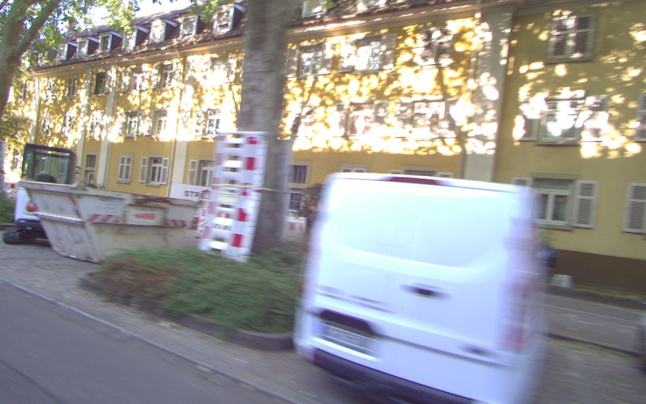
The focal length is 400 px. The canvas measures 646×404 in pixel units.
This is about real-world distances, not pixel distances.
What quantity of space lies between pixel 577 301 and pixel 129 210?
1136 cm

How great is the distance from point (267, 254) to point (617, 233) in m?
13.3

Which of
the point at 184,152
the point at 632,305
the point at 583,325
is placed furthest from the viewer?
the point at 184,152

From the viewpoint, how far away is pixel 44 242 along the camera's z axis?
32.9 ft

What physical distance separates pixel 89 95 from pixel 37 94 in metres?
7.71

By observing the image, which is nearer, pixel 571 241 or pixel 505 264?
pixel 505 264

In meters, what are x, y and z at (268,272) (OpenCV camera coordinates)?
(-0.73, 0.89, 5.17)

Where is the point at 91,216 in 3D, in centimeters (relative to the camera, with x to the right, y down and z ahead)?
(-452, 26, 752)

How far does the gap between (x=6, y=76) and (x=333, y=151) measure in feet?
40.8

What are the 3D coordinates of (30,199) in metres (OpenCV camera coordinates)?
(-6.06, -0.06, 7.92)

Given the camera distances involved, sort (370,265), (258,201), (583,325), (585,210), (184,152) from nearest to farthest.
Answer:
(370,265) < (258,201) < (583,325) < (585,210) < (184,152)

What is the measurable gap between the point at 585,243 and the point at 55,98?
3594 centimetres

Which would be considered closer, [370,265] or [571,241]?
[370,265]

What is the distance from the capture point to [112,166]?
26780mm

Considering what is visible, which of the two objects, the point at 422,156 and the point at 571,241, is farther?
the point at 422,156

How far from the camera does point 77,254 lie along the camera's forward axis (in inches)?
315

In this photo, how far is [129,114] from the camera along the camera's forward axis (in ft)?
86.7

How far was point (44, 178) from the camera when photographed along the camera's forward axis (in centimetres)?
889

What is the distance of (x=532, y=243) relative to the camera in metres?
2.88

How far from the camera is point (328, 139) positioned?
748 inches

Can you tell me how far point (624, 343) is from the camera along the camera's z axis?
22.2ft

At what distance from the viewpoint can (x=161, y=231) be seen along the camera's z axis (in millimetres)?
9093

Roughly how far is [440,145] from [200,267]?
13.1 m
